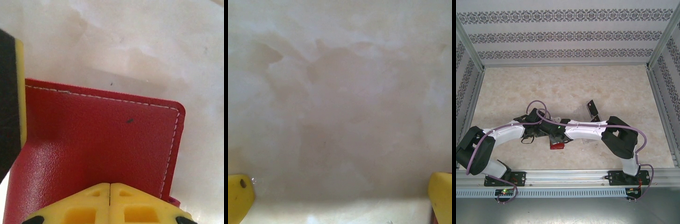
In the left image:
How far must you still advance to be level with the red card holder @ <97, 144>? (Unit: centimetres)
1.1 centimetres
